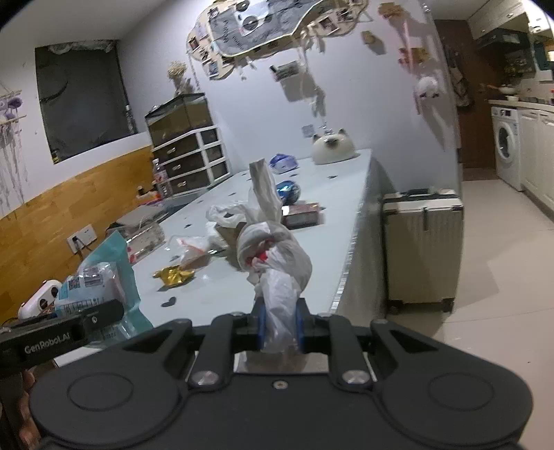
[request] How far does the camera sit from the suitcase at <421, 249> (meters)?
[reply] It's roughly 0.954 m from the lens.
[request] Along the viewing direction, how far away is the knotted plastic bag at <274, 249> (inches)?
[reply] Its depth is about 6.2 in.
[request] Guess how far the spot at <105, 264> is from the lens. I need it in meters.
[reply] Somewhere near 0.189 m.
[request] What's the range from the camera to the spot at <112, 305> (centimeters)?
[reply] Around 16.3 cm.
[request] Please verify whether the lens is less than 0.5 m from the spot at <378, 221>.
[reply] No
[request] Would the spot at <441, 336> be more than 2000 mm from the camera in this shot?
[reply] No
